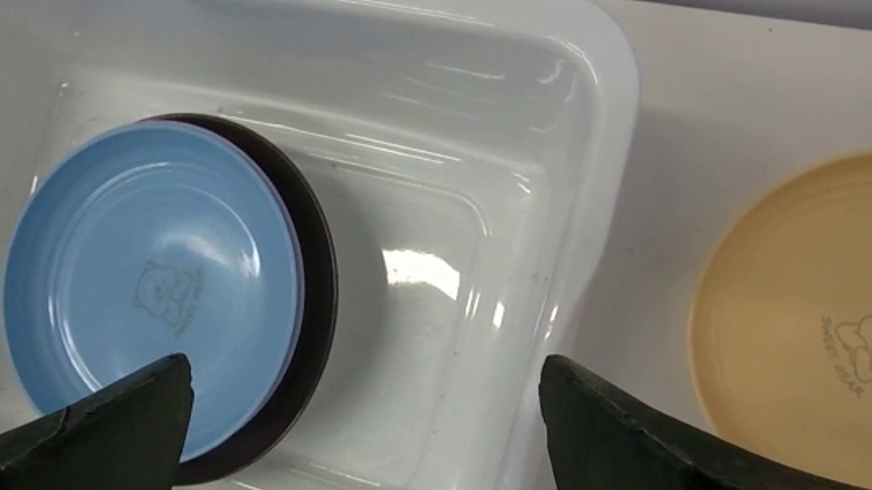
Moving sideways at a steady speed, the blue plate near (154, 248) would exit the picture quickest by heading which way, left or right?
left

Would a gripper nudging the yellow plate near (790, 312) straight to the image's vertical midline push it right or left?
left

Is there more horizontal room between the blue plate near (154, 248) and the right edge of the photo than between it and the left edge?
yes

